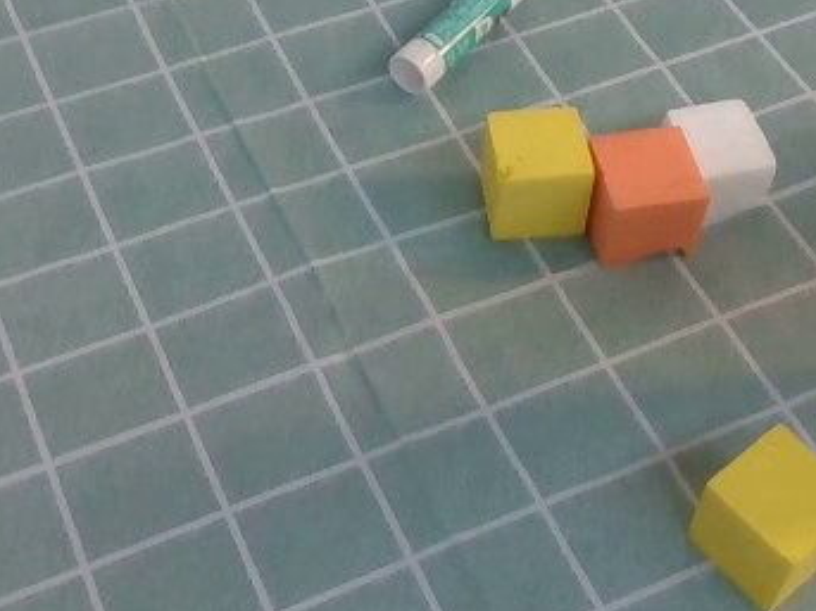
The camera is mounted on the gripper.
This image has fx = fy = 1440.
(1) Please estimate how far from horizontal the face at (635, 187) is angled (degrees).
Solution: 4°
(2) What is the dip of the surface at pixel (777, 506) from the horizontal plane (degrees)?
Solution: 1°
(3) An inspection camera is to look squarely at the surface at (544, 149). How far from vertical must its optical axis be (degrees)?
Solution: 3°
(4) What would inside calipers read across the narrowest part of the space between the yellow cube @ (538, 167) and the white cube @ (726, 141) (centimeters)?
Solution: 3.6 centimeters
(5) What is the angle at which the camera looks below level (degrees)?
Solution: 54°
